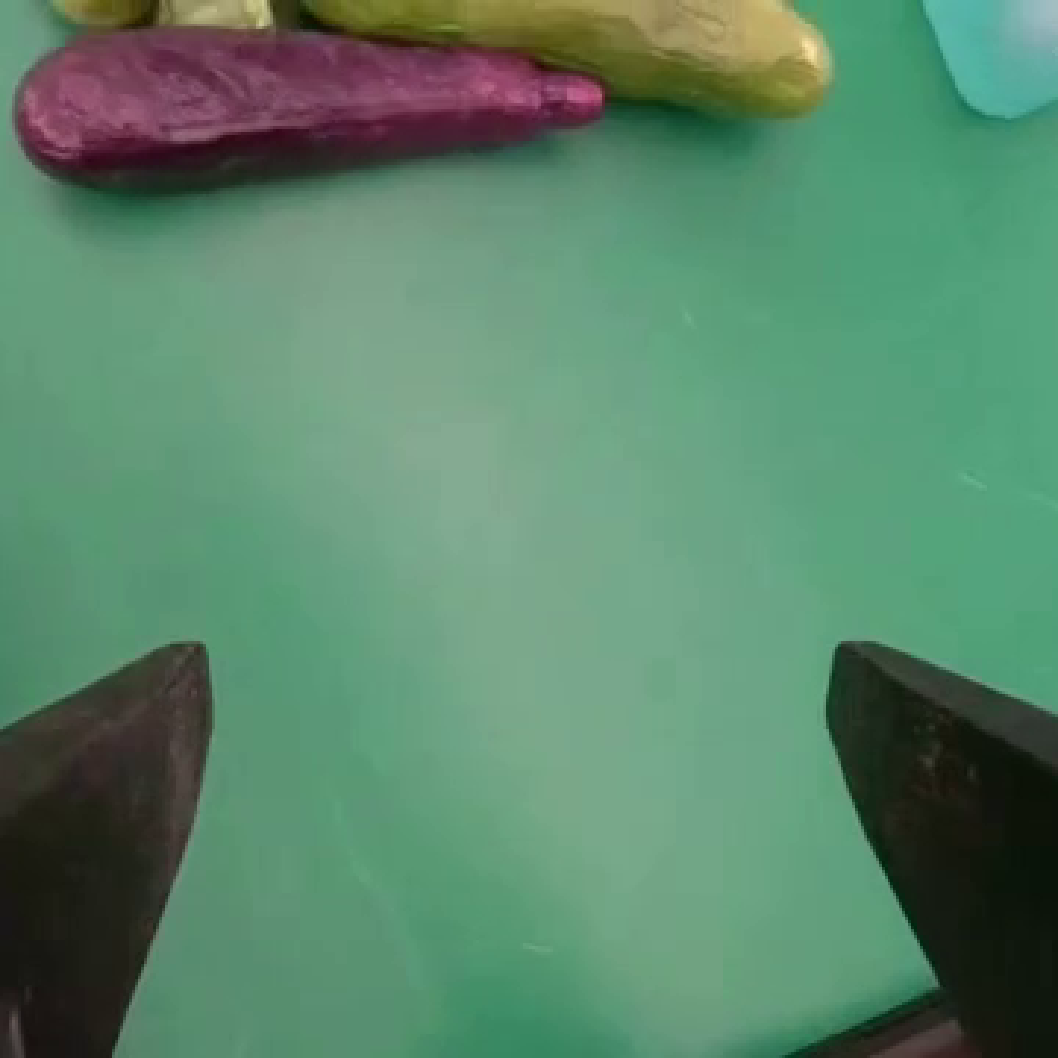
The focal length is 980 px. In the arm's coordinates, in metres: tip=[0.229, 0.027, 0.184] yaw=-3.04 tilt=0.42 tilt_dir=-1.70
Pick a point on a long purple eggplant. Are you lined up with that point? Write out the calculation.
Long purple eggplant: pixel (177, 107)
Going straight down, the gripper lands at: (421, 619)
Gap right in the image ≈ -0.069 m
Gap up in the image ≈ 0.140 m
Image right, in the arm's axes = (cos(yaw), sin(yaw)) = (cos(-3.04), sin(-3.04)) = (-0.995, -0.101)
Image up, in the arm's axes = (-sin(yaw), cos(yaw)) = (0.101, -0.995)
Move = gap right × image right + gap up × image up = -0.069 × (-0.995, -0.101) + 0.140 × (0.101, -0.995) = (0.083, -0.132) m
New position = tip + move = (0.229, 0.027) + (0.083, -0.132) = (0.312, -0.105) m
Length of the move = √(0.083² + (-0.132)²) = 0.156 m
Lined up (within 0.02 m)? 0.156 ≥ 0.02, so no
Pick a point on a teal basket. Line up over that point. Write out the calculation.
Teal basket: pixel (1033, 48)
Going straight down, the gripper lands at: (421, 619)
Gap right in the image ≈ 0.190 m
Gap up in the image ≈ 0.180 m
Image right, in the arm's axes = (cos(yaw), sin(yaw)) = (cos(-3.04), sin(-3.04)) = (-0.995, -0.101)
Image up, in the arm's axes = (-sin(yaw), cos(yaw)) = (0.101, -0.995)
Move = gap right × image right + gap up × image up = 0.190 × (-0.995, -0.101) + 0.180 × (0.101, -0.995) = (-0.171, -0.198) m
New position = tip + move = (0.229, 0.027) + (-0.171, -0.198) = (0.058, -0.171) m
Length of the move = √((-0.171)² + (-0.198)²) = 0.262 m
Lined up before moving (within 0.02 m)? 0.262 ≥ 0.02, so no
